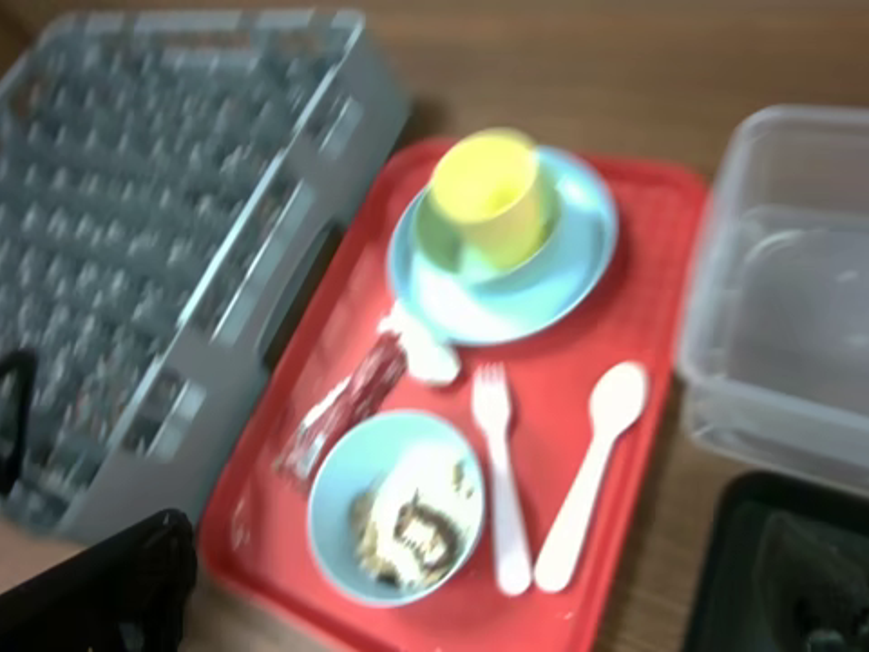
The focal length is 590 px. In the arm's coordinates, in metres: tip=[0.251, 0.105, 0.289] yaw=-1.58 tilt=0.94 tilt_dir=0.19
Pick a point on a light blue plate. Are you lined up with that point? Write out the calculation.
Light blue plate: pixel (495, 314)
Spot straight below the gripper: (608, 605)
Offset right in the picture ≈ -0.067 m
Offset up in the picture ≈ 0.205 m
Picture right, in the arm's axes = (cos(yaw), sin(yaw)) = (cos(-1.58), sin(-1.58)) = (-0.009, -1.000)
Picture up, in the arm's axes = (-sin(yaw), cos(yaw)) = (1.000, -0.009)
Move = offset right × picture right + offset up × picture up = -0.067 × (-0.009, -1.000) + 0.205 × (1.000, -0.009) = (0.206, 0.065) m
Goal = tip + move = (0.251, 0.105) + (0.206, 0.065) = (0.457, 0.170) m
Distance to move = √(0.206² + 0.065²) = 0.216 m
Lined up (within 0.02 m)? 0.216 ≥ 0.02, so no
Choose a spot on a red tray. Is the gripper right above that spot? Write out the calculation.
Red tray: pixel (620, 328)
Spot straight below the gripper: (608, 605)
Offset right in the picture ≈ 0.026 m
Offset up in the picture ≈ 0.182 m
Picture right, in the arm's axes = (cos(yaw), sin(yaw)) = (cos(-1.58), sin(-1.58)) = (-0.009, -1.000)
Picture up, in the arm's axes = (-sin(yaw), cos(yaw)) = (1.000, -0.009)
Move = offset right × picture right + offset up × picture up = 0.026 × (-0.009, -1.000) + 0.182 × (1.000, -0.009) = (0.182, -0.028) m
Goal = tip + move = (0.251, 0.105) + (0.182, -0.028) = (0.433, 0.077) m
Distance to move = √(0.182² + (-0.028)²) = 0.184 m
Lined up (within 0.02 m)? 0.184 ≥ 0.02, so no
